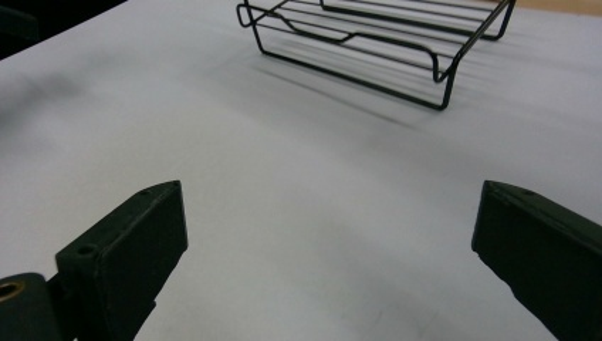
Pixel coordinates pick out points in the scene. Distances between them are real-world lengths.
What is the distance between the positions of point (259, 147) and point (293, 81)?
0.273 ft

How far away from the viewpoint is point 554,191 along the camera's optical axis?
171 mm

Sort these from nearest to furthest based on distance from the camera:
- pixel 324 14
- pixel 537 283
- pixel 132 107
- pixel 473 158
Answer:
pixel 537 283
pixel 473 158
pixel 132 107
pixel 324 14

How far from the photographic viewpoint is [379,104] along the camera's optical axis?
243mm

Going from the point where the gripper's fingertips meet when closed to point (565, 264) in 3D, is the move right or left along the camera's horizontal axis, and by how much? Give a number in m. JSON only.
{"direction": "right", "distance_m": 0.048}

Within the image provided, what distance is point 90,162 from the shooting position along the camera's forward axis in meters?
0.262

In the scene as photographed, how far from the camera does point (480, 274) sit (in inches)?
5.90

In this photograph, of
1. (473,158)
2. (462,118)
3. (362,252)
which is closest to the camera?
(362,252)

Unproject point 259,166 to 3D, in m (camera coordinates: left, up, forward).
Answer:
(0.030, 0.002, 0.223)

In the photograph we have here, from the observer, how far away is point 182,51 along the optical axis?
36.7 cm

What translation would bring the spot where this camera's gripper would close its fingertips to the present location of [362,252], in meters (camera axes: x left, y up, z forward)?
(-0.025, -0.038, 0.055)

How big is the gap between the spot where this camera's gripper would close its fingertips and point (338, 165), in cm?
10.0

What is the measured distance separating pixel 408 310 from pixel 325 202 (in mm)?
75

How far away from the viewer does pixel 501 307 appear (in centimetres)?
13.9

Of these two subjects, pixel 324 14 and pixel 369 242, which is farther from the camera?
pixel 324 14

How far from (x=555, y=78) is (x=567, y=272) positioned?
0.228 meters

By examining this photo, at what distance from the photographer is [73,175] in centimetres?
25.6

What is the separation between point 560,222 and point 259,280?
13.7cm

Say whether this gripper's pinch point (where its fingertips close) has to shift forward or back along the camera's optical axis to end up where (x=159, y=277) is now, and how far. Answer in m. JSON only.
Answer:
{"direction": "back", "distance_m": 0.033}

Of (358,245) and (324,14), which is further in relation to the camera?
(324,14)

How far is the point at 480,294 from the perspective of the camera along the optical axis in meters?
0.144

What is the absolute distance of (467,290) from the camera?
0.479 ft

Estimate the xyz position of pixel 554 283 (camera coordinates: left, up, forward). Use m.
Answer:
(-0.057, -0.025, 0.068)

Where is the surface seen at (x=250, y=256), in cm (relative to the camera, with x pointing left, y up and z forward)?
(2.9, -5.0, 17.8)

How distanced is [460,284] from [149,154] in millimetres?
238

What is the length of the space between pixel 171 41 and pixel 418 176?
13.95 inches

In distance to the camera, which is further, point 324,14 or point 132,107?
point 324,14
